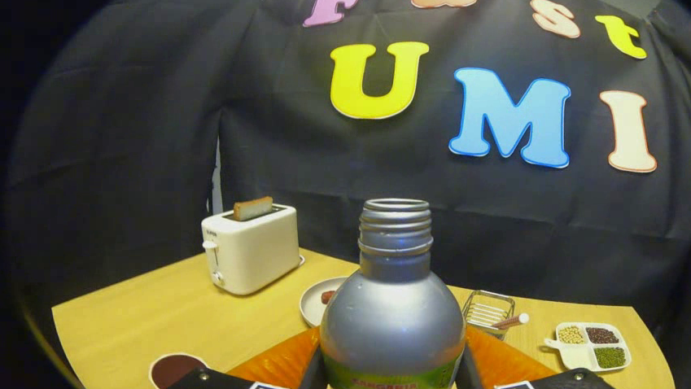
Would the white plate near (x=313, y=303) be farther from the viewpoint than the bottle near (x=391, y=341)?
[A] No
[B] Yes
B
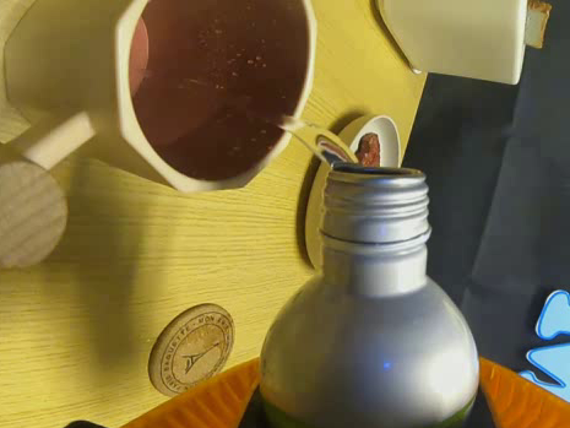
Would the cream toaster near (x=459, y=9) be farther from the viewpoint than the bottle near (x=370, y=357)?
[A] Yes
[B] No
A
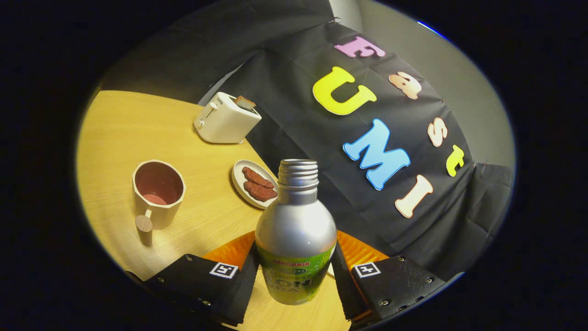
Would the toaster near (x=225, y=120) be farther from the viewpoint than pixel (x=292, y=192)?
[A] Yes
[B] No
A
